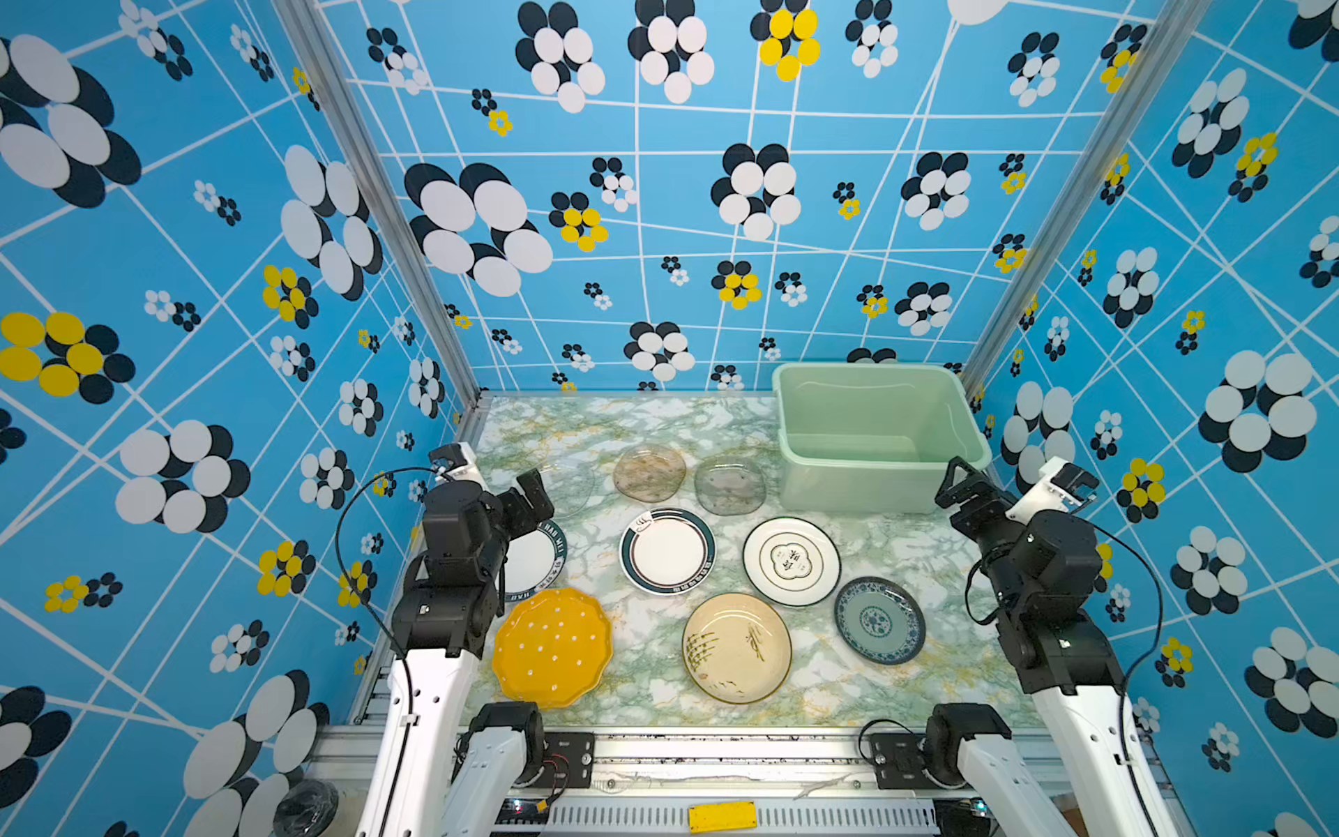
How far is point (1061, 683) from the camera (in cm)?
47.3
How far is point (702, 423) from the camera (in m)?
1.175
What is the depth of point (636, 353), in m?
1.193
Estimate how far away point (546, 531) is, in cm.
98.8
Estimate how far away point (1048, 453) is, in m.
0.985
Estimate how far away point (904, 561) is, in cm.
95.6
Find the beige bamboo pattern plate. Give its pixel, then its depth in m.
(737, 647), 0.855 m
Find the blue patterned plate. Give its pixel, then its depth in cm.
(877, 617), 88.4 cm
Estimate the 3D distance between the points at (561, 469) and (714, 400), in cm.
39.3
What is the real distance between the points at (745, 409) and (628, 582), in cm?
49.9
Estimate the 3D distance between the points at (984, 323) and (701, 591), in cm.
83.3
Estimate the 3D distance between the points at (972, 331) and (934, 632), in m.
0.660
